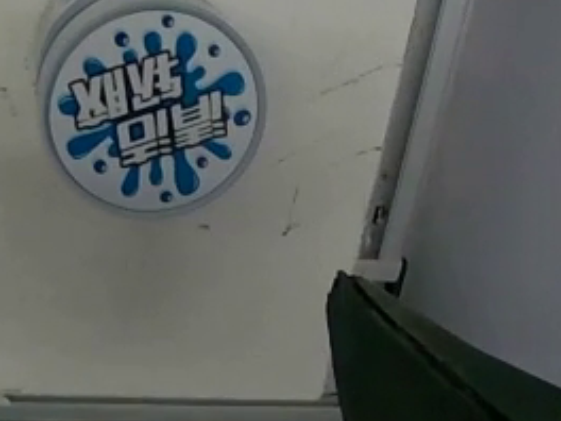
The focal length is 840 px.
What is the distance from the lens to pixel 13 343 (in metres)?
0.328

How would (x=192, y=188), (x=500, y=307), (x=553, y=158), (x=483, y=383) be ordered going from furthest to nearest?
(x=500, y=307) → (x=553, y=158) → (x=192, y=188) → (x=483, y=383)

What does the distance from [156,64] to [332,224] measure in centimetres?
14.0

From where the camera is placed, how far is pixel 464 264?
13.91 inches

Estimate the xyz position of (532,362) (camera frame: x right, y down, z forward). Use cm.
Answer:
(9.1, 5.6, 32.4)

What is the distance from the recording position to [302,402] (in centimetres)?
38.2

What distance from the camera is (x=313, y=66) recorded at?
1.033 ft

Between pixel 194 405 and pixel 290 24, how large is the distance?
16.9 centimetres

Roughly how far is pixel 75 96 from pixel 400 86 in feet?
0.484

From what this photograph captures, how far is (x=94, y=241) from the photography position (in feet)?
1.046

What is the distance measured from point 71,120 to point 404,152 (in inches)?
6.27

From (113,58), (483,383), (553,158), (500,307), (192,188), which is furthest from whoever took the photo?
(500,307)

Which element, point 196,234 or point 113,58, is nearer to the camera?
point 113,58

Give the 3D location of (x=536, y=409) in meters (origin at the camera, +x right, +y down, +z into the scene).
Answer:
(0.026, 0.021, 0.092)

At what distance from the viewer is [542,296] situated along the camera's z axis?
0.319 m

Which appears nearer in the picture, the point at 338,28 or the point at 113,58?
the point at 113,58

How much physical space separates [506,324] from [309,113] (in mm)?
111

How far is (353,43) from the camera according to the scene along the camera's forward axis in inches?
12.44

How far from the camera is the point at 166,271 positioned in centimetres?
33.3

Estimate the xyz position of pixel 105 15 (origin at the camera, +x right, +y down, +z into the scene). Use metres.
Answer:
(-0.047, -0.052, 0.219)

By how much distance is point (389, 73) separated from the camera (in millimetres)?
325

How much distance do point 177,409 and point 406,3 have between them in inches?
7.59

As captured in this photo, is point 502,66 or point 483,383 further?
point 502,66
